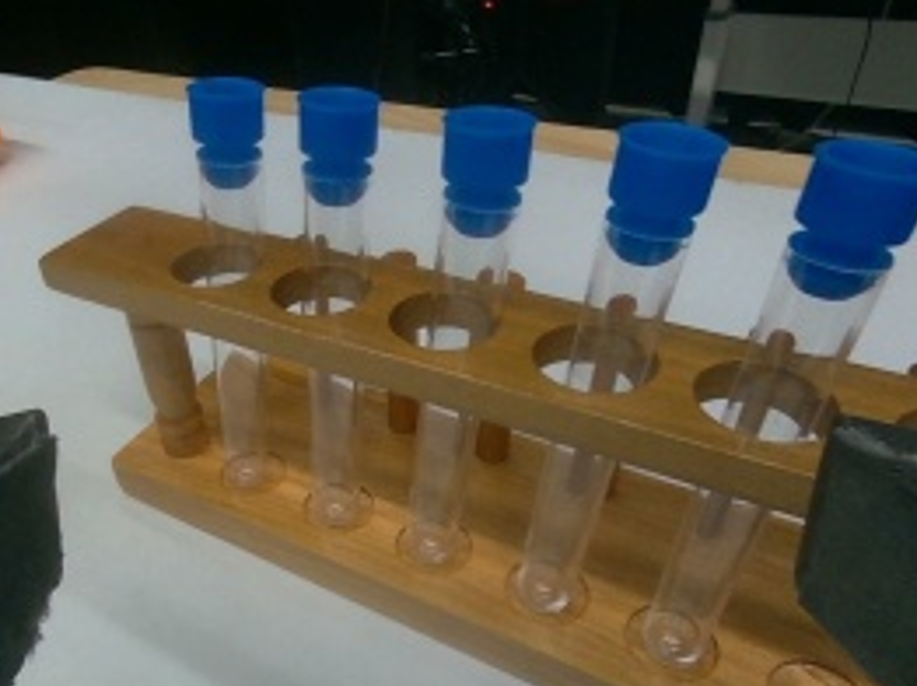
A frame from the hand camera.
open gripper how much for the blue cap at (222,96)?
approximately 14mm

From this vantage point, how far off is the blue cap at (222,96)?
approximately 153mm

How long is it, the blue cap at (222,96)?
approximately 22mm

